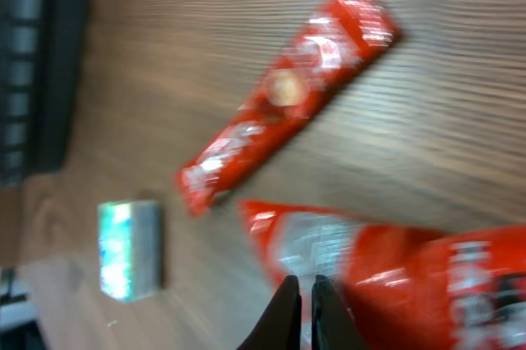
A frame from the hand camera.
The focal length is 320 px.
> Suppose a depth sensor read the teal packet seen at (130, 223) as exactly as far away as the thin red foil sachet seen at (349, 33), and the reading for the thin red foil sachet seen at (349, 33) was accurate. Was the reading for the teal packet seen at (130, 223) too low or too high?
too low
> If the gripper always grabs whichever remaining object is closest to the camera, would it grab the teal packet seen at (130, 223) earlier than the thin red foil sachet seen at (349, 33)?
no
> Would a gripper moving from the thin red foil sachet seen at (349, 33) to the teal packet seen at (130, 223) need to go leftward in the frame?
yes
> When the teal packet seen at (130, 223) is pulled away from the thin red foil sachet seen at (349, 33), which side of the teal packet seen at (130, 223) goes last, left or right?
right
